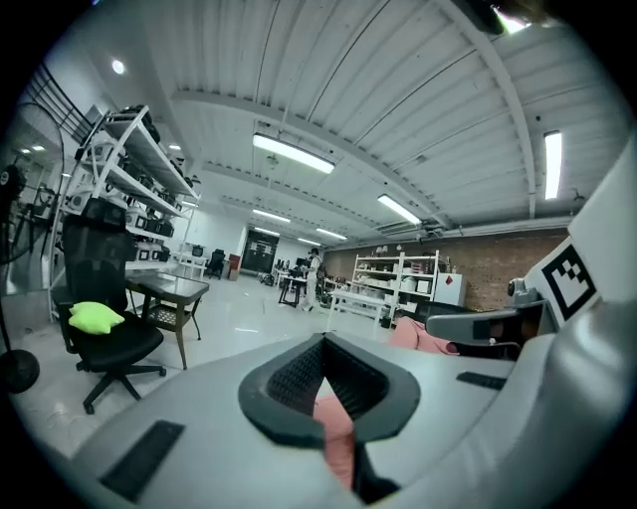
Query: Who's farther from the camera here, the surface at 376,136 or the surface at 391,304?
Result: surface at 391,304
Query: i need the depth for the surface at 364,162
(Unit: metres) Just the number.
Result: 1.88
Query: What's the additional depth of the surface at 343,150 compared with the surface at 451,318? (Unit: metres) Just the number.
Result: 1.63
Query: What's the range from the camera to the surface at 456,233? (Unit: metres) Just the number.
Result: 2.67
Query: Please report the distance between the lens and the surface at 313,272. (Unit: metres) Just the number.
Result: 3.67
